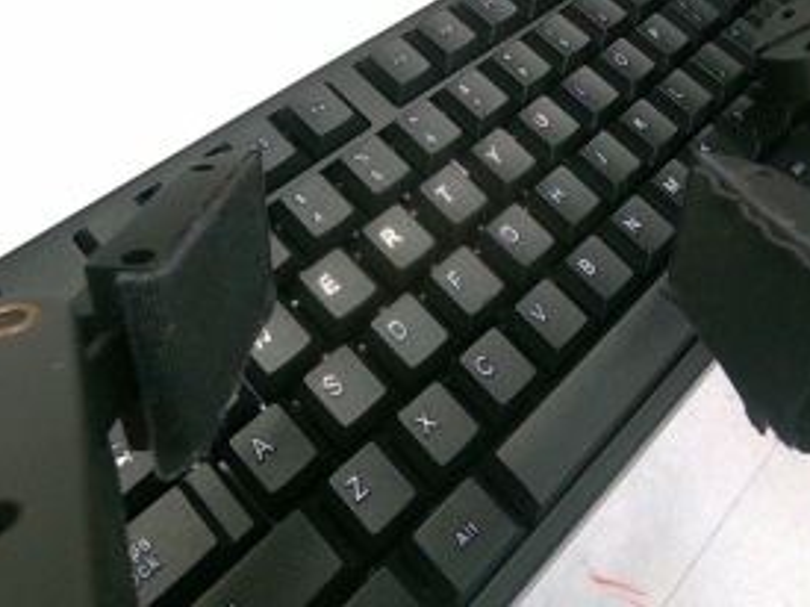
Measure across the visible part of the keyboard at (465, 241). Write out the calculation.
Physical size ≈ 13.0 cm
Edges: (352, 51), (608, 482)
Apparent size = √((608 - 352)² + (482 - 51)²) = 501 px
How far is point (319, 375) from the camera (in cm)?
13.6
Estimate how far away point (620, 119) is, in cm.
18.2
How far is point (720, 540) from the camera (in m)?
0.151
